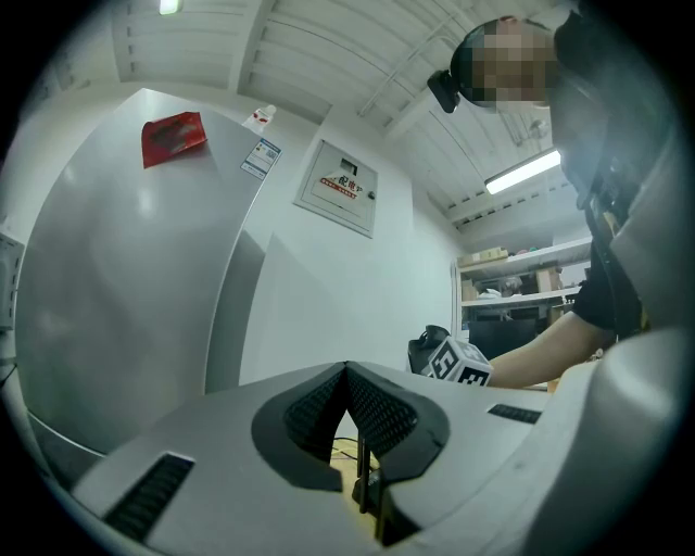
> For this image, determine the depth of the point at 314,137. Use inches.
~33.4 inches
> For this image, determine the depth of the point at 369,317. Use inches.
~32.8 inches
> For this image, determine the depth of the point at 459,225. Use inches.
~95.3 inches
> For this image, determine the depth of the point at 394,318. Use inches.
~36.4 inches
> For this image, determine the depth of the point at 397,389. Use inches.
~2.5 inches
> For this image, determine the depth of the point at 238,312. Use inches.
~21.7 inches
